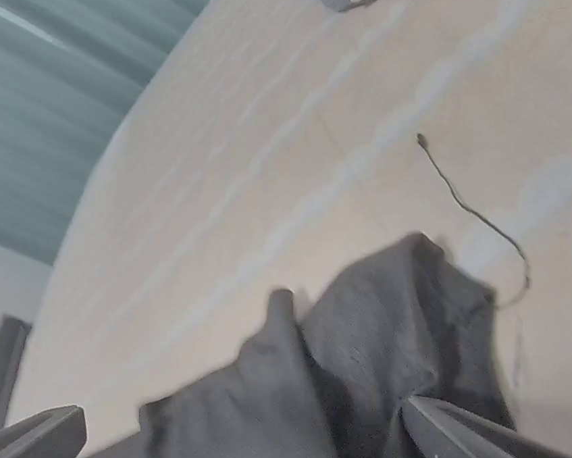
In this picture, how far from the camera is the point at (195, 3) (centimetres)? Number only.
122.7
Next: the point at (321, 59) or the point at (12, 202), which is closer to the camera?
point at (321, 59)
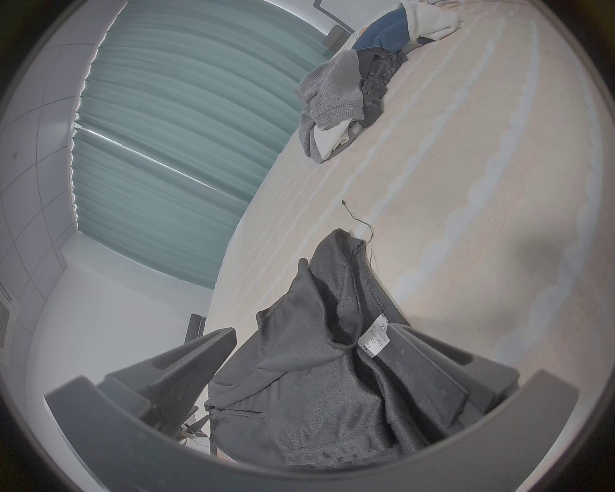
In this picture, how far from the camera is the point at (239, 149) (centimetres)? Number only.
128.7
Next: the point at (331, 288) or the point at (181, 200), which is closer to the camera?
point at (331, 288)
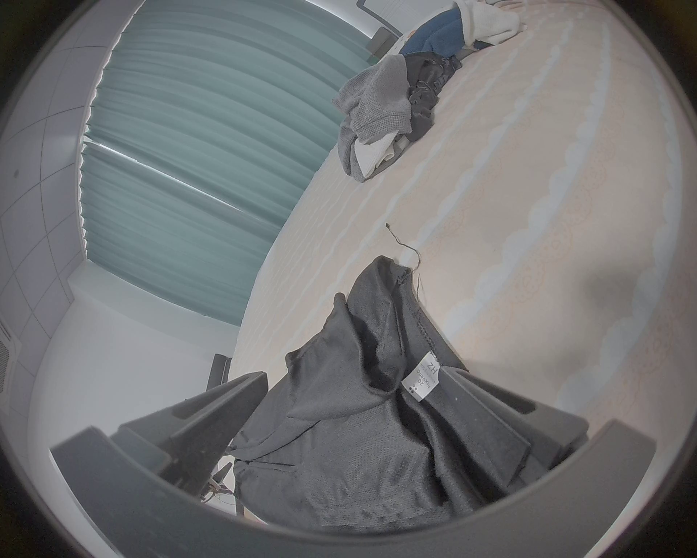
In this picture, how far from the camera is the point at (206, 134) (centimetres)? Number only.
98.7
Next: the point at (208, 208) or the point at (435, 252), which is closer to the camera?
point at (435, 252)
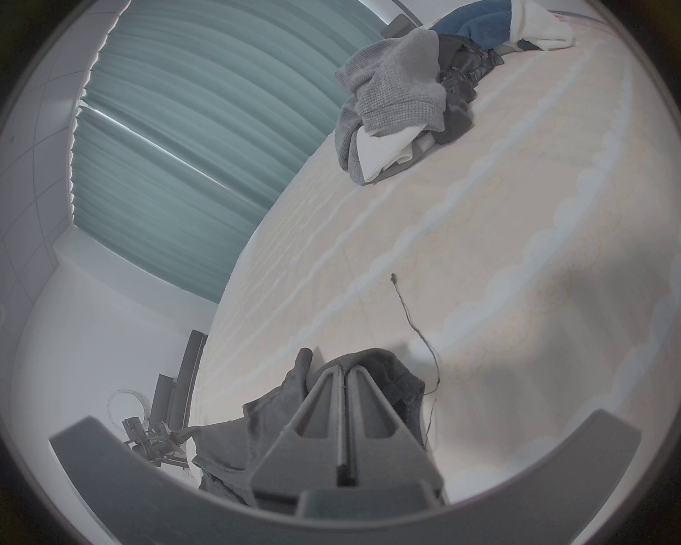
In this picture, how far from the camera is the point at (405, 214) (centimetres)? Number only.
15.9
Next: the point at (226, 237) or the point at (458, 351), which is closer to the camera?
point at (458, 351)
